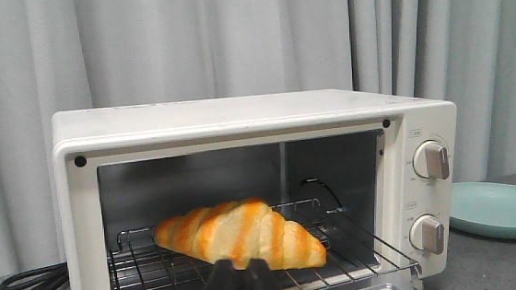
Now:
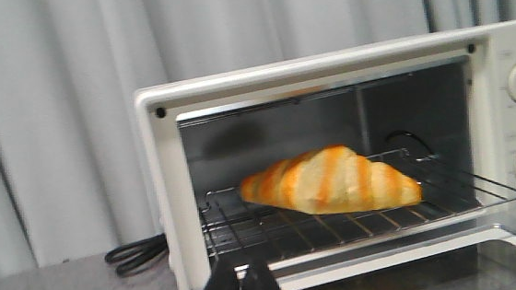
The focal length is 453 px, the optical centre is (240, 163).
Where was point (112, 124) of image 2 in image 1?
[23, 142]
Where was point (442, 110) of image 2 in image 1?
[353, 171]
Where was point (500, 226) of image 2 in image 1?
[391, 287]
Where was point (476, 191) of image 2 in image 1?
[374, 254]
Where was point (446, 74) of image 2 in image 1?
[362, 139]
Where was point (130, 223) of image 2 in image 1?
[32, 247]
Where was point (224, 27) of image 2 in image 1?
[155, 55]
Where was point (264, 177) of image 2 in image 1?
[181, 225]
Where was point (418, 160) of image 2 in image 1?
[328, 212]
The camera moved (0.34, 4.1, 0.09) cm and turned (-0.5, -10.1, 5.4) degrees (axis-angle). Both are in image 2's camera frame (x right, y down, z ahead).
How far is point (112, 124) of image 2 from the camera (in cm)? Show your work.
Same point in image 1: (23, 142)
Lens distortion: small
With the camera's turn undone = (23, 142) rotated by (0.5, 10.1, -5.4) degrees = (113, 155)
Disparity in y = 155 - 124 = 31 px
Pixels from centre = 155 - 163 = -8 px
Depth = (focal length * move down - pixels from centre * move ahead) / disparity = (453 * 4.1 - (-8) * 0.09) / 31 = (1857.3 - (-0.72)) / 31 = 1858.02 / 31 = 59.9 cm
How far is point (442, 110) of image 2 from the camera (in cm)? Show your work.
Same point in image 1: (353, 171)
Lens distortion: small
With the camera's turn undone = (353, 171) rotated by (0.5, 10.1, -5.4) degrees = (443, 152)
Disparity in y = 152 - 110 = 42 px
Pixels from centre = 152 - 163 = -11 px
Depth = (focal length * move down - pixels from centre * move ahead) / disparity = (453 * 4.1 - (-11) * 0.09) / 42 = (1857.3 - (-0.99)) / 42 = 1858.29 / 42 = 44.2 cm
